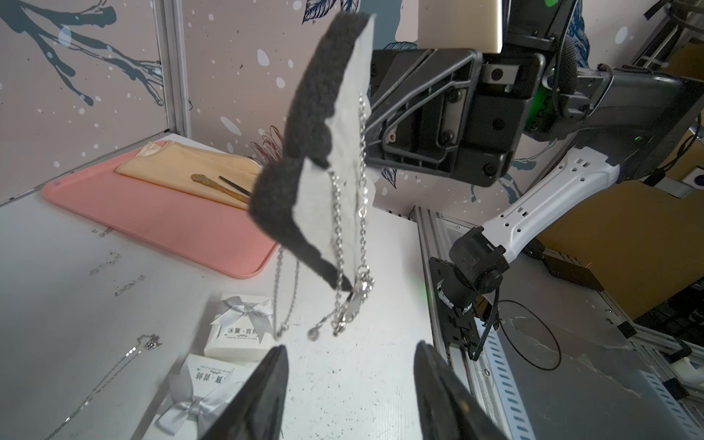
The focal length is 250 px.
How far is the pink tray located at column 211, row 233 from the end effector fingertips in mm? 436mm
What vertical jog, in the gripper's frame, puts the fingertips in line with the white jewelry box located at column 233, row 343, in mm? 173mm down
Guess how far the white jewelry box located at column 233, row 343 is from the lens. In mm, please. 295mm
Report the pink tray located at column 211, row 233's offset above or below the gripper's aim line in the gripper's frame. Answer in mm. 142mm down
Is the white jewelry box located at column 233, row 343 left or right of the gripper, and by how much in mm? 140mm left
